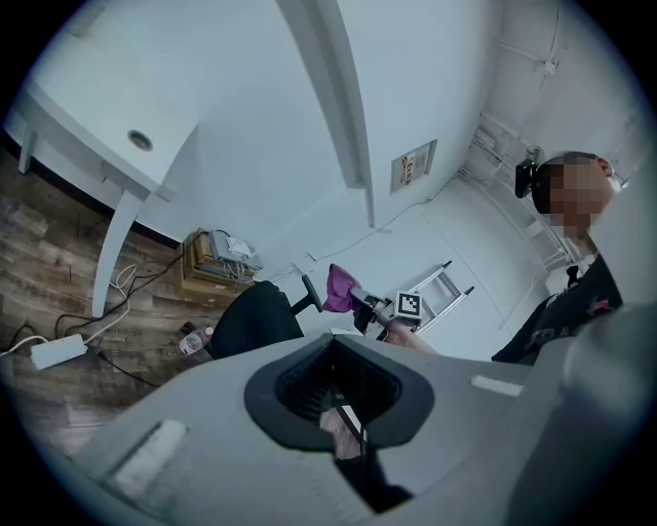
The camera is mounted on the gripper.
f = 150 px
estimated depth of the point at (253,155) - 26.9 inches
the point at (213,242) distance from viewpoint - 31.3 inches
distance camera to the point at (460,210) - 63.4 inches
